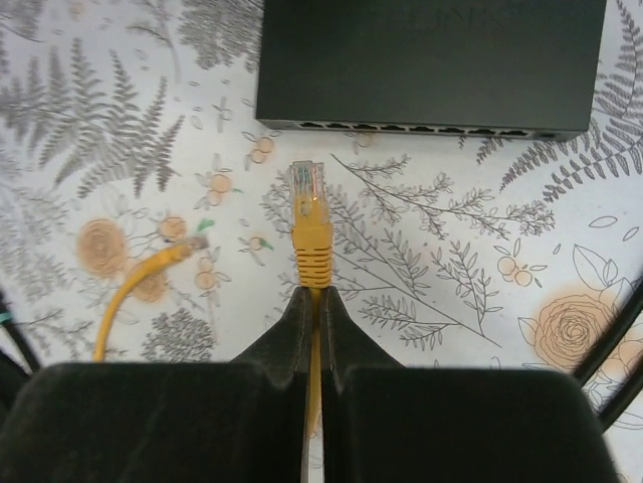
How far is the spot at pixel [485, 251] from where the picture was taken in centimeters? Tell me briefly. 20.8 centimeters or so.
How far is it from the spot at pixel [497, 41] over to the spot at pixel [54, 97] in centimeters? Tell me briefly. approx 27.8 centimeters
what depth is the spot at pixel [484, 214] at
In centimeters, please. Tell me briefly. 20.7 centimeters.
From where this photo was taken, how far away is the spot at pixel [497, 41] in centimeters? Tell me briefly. 17.8 centimeters, roughly.
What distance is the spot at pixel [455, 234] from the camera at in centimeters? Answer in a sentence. It's 21.1 centimeters away.
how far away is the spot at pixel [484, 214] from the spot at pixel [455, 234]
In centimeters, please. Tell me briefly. approx 1.8 centimeters
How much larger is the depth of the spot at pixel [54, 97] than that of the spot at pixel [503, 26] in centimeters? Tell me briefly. Around 8.9 centimeters deeper.
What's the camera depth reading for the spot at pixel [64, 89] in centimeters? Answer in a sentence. The depth is 26.5 centimeters.
